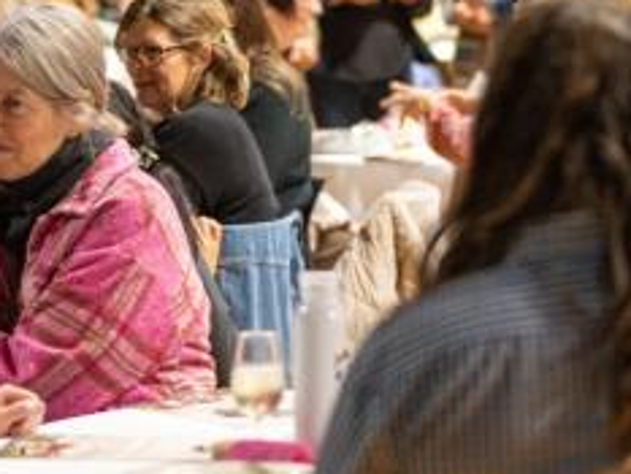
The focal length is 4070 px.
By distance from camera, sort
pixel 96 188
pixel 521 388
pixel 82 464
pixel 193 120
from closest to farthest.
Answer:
pixel 521 388
pixel 82 464
pixel 96 188
pixel 193 120

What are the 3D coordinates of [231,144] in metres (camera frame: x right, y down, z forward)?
(-0.18, -0.19, 8.60)

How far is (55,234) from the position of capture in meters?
6.39

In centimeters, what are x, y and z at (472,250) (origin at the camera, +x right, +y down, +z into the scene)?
(16, 1, 413)

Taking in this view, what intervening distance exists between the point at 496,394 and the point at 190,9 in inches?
178

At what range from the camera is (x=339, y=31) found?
14112 millimetres

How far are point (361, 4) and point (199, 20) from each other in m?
5.45

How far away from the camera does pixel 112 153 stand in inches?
256

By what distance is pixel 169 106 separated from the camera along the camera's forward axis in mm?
8651

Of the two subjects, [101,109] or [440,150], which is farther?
[440,150]

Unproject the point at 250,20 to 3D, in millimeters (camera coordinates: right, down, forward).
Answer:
(-157, -525, 9877)

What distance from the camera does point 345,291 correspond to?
715 cm

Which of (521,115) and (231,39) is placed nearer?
(521,115)

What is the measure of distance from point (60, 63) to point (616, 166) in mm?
2504

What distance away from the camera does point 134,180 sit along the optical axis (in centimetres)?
645

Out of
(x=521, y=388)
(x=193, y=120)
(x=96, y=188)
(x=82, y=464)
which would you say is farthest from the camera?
(x=193, y=120)

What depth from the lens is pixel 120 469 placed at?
17.3ft

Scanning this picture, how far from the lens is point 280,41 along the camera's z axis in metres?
11.5

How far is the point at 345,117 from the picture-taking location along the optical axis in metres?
14.1

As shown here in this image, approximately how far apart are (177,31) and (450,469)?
4545 millimetres

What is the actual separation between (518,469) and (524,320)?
0.49 feet

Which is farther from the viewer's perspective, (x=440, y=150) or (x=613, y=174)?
(x=440, y=150)

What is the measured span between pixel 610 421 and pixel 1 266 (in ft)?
8.99
